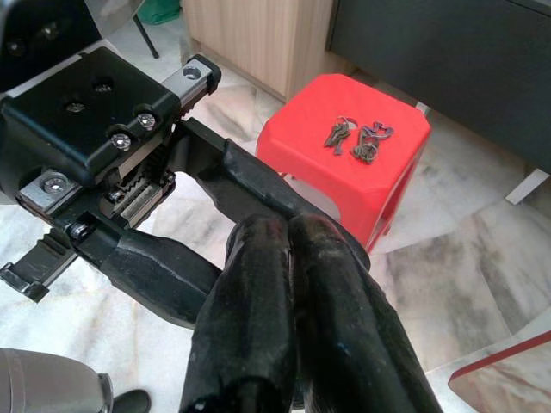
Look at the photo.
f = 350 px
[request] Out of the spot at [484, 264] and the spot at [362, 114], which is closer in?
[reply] the spot at [362, 114]
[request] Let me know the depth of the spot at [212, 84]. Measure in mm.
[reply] 142 millimetres
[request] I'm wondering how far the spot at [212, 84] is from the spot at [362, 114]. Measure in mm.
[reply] 590 millimetres
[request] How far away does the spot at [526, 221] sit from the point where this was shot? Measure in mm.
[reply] 1067 millimetres
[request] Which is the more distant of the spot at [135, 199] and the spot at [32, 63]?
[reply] the spot at [135, 199]
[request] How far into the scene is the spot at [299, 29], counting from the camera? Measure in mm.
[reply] 1011 millimetres
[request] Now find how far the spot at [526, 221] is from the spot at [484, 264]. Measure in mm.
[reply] 235 millimetres
